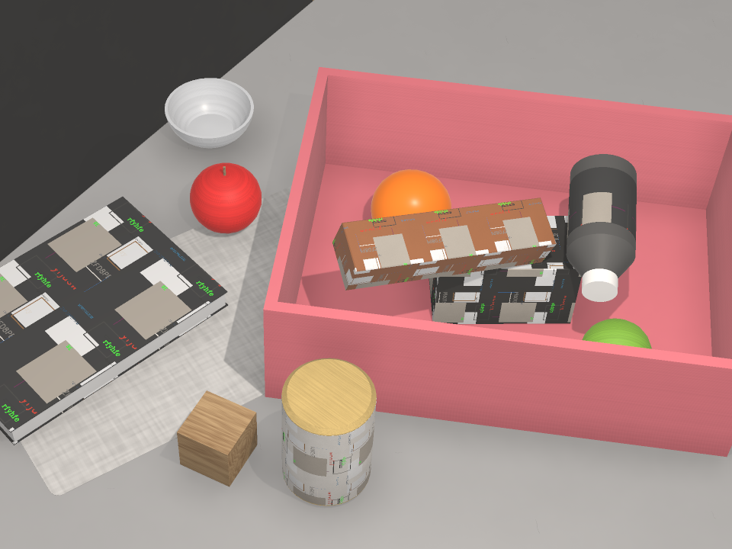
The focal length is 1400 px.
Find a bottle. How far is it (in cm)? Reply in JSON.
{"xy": [601, 223], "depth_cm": 118.7}
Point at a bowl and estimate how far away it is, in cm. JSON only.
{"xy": [209, 112], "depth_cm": 144.7}
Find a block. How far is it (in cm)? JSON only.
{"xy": [217, 438], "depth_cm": 113.5}
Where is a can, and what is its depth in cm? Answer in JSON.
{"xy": [327, 431], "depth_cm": 107.1}
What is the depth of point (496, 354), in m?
1.136
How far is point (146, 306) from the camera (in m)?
1.256
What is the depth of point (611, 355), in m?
1.118
